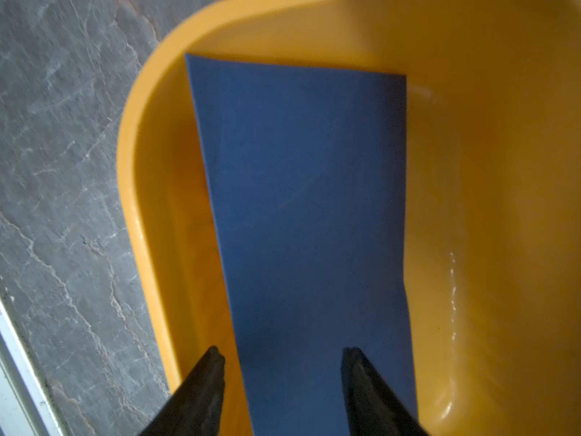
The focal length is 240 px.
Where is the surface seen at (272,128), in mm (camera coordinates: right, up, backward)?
(-7, 30, -88)

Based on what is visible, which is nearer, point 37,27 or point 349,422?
point 349,422

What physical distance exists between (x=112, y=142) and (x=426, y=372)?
9.33 inches

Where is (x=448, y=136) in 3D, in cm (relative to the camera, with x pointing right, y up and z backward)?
(8.6, 4.2, -13.4)

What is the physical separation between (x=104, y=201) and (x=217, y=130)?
0.107 m

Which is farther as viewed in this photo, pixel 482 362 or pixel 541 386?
pixel 482 362

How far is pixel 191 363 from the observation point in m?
0.096

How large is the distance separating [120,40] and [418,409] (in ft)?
0.917

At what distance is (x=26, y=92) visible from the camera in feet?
0.431

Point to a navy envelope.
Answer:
[302,189]

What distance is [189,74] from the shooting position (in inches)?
2.98

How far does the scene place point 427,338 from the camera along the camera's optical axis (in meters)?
0.161

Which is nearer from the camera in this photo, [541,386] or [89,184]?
[541,386]

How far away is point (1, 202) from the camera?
0.141 m

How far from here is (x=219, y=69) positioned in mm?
79

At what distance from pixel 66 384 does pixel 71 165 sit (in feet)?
0.454

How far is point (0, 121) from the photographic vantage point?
13.4cm

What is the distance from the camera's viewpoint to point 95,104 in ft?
0.438
